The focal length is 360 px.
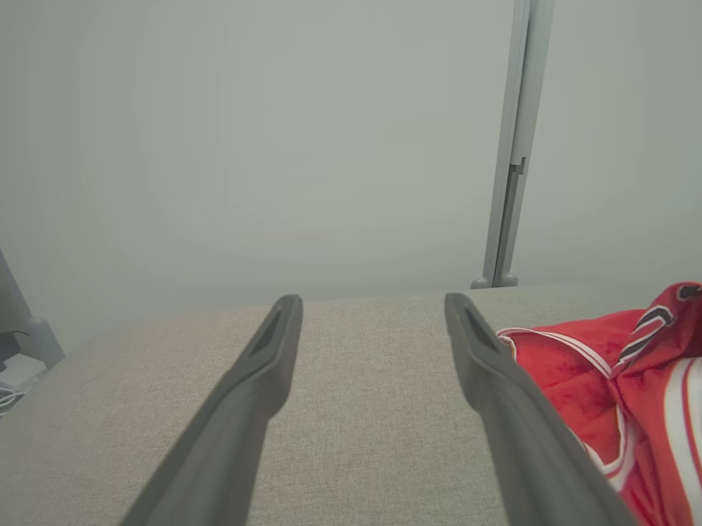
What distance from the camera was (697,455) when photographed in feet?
0.611

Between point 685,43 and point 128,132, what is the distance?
103.7 centimetres

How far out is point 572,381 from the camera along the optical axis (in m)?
0.284

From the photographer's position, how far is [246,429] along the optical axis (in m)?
0.068

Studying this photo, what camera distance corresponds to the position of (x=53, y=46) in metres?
0.582

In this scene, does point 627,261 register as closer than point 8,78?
No

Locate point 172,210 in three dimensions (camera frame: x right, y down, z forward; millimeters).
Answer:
(-334, -99, 702)

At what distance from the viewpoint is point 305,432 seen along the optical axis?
0.941ft

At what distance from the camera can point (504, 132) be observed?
2.258 feet

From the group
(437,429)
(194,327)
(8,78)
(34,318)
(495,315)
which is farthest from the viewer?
(34,318)

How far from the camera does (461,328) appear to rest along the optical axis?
0.090 metres

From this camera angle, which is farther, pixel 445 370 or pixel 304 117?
pixel 304 117

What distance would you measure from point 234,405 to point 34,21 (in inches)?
30.88

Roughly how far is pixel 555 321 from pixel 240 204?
57.1 cm

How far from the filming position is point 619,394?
0.247 meters

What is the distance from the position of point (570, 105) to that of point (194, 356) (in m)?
0.776

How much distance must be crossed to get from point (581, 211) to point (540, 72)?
31.0cm

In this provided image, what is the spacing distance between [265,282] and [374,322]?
15.79 inches

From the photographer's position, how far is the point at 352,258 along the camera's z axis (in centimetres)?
77.0

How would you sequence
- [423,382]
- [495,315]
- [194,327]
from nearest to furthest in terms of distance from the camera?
[423,382] → [495,315] → [194,327]

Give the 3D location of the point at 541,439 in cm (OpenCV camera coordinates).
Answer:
(3.3, 3.1, 5.8)

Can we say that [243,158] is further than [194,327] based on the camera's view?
Yes

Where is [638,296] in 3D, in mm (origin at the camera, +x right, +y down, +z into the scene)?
(392, 46, 452)
